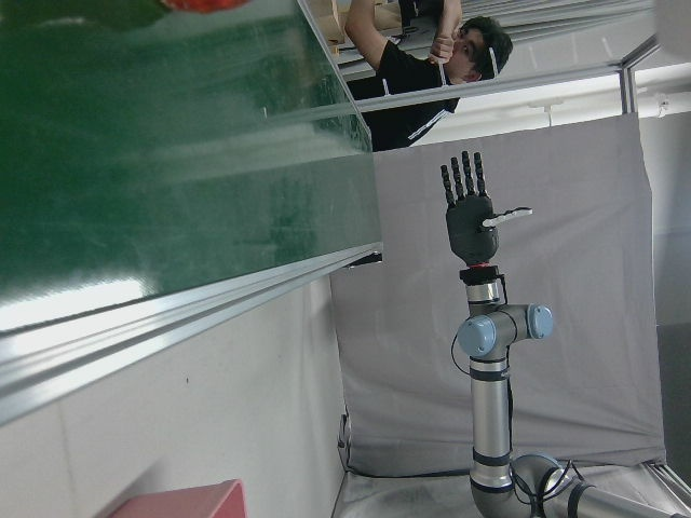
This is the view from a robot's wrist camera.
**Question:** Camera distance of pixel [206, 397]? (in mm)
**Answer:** 645 mm

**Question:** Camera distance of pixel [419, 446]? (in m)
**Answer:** 1.522 m

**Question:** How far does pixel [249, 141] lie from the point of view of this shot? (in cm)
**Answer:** 28.4 cm

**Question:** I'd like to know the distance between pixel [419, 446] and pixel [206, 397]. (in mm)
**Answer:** 1042 mm

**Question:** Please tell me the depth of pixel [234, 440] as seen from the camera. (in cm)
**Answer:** 71.4 cm

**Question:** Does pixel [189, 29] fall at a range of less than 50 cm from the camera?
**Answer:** yes

